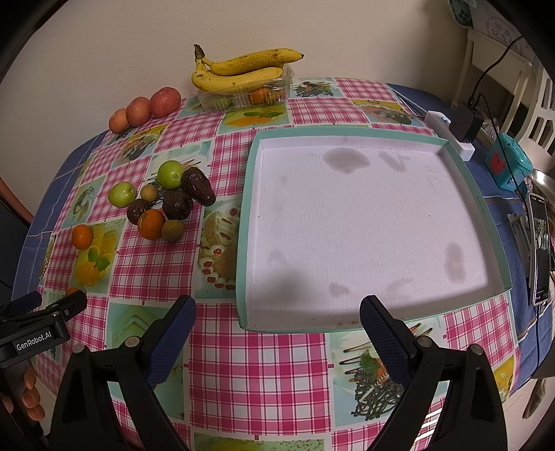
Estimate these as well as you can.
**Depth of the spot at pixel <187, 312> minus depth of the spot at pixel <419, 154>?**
Around -151 mm

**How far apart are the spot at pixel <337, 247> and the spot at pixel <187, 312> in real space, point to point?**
Around 146 mm

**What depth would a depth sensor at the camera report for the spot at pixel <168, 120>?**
Around 380 mm

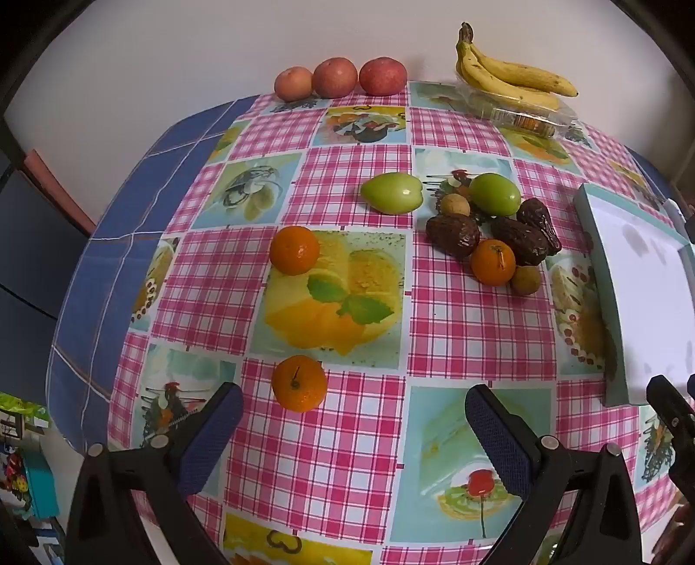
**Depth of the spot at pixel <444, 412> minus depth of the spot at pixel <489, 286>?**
Around -31 mm

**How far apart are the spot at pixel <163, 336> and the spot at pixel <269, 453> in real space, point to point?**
Around 152 mm

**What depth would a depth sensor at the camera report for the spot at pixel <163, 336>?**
Around 210 mm

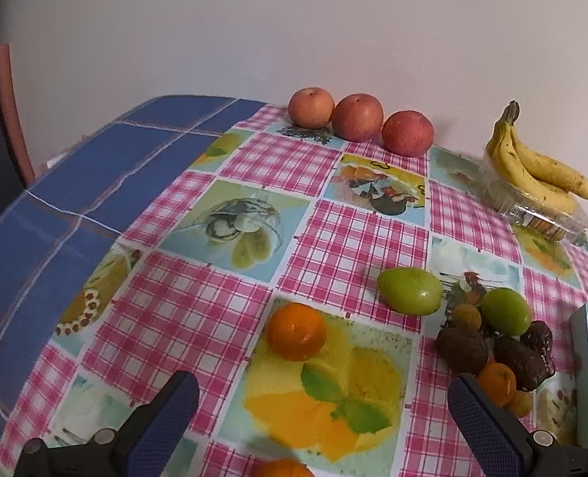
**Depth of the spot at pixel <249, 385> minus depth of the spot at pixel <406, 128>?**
Around -208 mm

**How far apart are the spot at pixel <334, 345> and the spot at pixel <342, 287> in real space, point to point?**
Around 53 mm

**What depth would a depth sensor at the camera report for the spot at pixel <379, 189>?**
Around 336 mm

